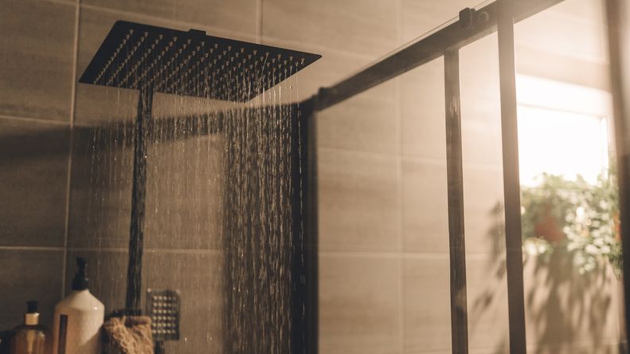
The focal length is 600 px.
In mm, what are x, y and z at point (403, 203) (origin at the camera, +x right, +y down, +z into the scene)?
(178, 54, 1211)

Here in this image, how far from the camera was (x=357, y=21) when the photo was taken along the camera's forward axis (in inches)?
63.4

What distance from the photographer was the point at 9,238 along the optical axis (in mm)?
1160

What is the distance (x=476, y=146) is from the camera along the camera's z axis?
3.39 ft

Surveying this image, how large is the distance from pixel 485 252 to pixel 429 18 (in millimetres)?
935

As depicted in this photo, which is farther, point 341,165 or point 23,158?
point 341,165

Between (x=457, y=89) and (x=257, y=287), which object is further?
(x=257, y=287)

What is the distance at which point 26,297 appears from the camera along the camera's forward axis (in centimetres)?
115

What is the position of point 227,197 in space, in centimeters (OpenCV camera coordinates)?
(-20, 5, 136)

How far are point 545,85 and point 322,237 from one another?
0.69 metres

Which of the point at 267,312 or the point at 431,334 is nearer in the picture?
the point at 431,334

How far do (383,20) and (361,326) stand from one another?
0.82 metres

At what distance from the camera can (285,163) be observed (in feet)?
4.68

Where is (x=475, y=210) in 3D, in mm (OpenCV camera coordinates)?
(275, 58, 1029)

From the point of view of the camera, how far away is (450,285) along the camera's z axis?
1.07m

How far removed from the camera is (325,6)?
157 cm

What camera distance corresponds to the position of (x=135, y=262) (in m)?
1.16

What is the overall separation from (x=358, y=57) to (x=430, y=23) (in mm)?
264

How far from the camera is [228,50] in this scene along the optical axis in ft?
3.54

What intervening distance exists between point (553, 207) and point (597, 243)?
94 mm

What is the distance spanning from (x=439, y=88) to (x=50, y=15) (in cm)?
80
